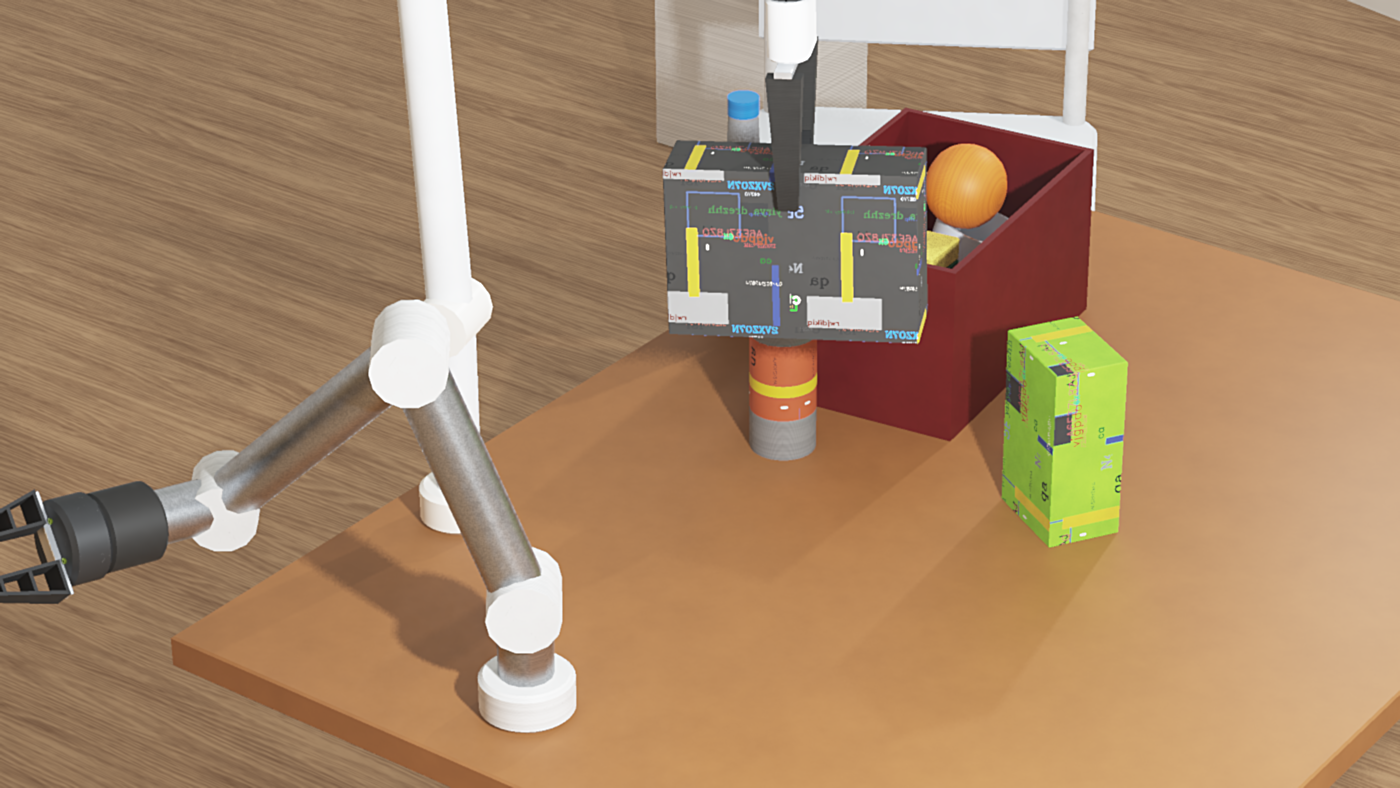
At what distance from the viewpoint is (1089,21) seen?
457.2cm

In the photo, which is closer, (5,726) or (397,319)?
(397,319)

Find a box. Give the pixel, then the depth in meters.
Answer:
(1063,431), 3.107 meters

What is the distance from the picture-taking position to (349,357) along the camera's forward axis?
16.656ft

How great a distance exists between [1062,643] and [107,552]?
2.562 feet

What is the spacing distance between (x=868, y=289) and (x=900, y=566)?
306 mm

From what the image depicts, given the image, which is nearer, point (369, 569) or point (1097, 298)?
point (369, 569)

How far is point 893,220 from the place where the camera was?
2.906m

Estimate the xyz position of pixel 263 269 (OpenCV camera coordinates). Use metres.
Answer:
(-0.632, -0.180, 5.318)

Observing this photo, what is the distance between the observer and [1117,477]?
10.341 feet

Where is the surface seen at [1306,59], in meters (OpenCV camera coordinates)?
(0.986, -0.544, 5.965)

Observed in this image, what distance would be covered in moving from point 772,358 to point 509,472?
0.257 meters

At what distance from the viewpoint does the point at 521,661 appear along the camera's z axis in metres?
2.894

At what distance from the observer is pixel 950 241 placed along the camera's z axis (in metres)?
3.396

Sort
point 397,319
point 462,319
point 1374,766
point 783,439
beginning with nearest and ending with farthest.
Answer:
point 397,319
point 462,319
point 783,439
point 1374,766

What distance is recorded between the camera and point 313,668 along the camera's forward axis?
2997 millimetres

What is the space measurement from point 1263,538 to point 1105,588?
0.165m

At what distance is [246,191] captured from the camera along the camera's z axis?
5.550 metres
